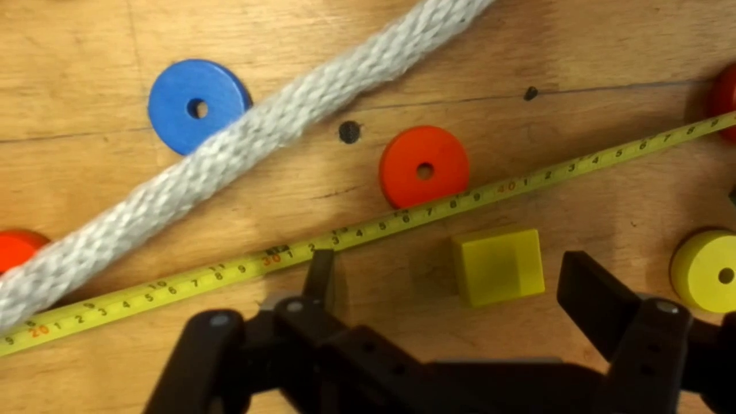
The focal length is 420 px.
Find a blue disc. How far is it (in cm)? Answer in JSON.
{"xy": [180, 87], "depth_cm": 15.9}
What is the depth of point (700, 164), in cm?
18.5
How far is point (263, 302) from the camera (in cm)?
18.5
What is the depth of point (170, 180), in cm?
15.4
